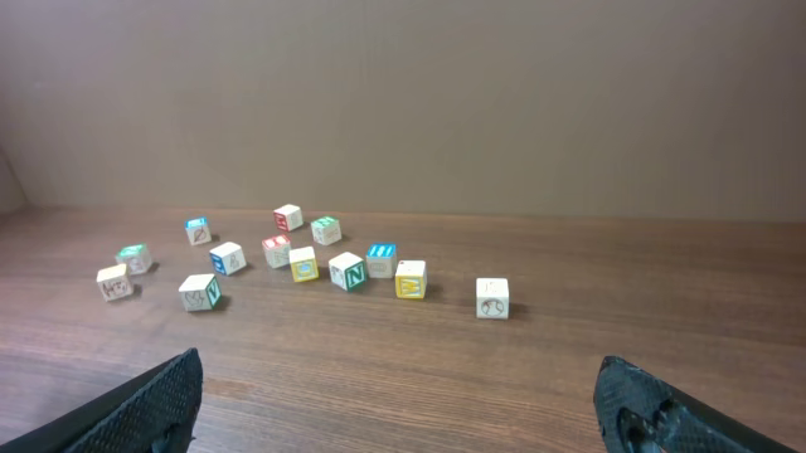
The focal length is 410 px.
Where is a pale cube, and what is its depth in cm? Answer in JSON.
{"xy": [491, 287], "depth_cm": 39.8}
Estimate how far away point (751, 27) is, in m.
0.460
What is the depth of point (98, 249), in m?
0.636
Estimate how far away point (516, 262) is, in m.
0.495
